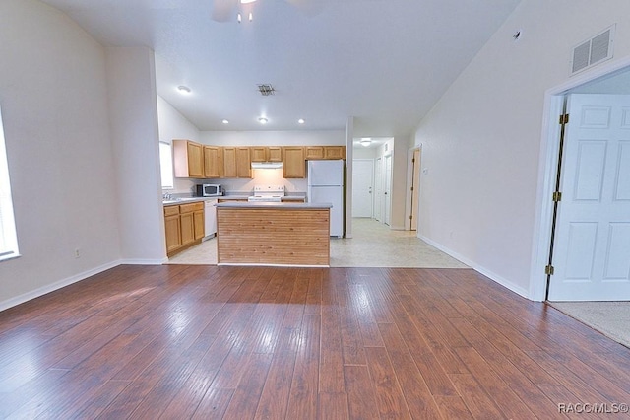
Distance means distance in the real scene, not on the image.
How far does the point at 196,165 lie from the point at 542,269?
5.99 m

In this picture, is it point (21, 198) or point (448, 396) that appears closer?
point (448, 396)

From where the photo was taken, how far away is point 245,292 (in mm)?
2842

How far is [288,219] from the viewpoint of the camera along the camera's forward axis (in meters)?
3.65

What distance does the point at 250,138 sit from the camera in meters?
6.42

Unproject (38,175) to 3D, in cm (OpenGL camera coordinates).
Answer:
(-297, 38, -274)

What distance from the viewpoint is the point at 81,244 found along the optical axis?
324 cm

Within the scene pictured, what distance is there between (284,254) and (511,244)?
283 centimetres

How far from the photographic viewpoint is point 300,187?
21.3 feet

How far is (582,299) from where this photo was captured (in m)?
2.62

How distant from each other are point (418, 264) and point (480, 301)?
1.22 metres

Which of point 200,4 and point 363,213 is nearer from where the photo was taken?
point 200,4

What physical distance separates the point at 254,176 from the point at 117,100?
3185 millimetres

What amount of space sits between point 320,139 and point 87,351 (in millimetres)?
5639

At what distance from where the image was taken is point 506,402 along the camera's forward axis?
4.62 ft

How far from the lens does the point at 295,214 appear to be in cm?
364

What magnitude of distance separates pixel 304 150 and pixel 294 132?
63cm

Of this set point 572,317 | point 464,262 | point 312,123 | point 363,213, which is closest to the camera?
point 572,317

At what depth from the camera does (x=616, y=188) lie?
2.49 m

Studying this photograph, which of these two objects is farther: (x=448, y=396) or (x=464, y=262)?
(x=464, y=262)

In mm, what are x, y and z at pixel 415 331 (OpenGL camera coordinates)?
(828, -998, -2090)

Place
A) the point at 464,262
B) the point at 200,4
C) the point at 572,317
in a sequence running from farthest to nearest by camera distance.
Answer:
the point at 464,262
the point at 200,4
the point at 572,317

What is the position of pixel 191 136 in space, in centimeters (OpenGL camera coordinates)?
(-293, 174, -605)
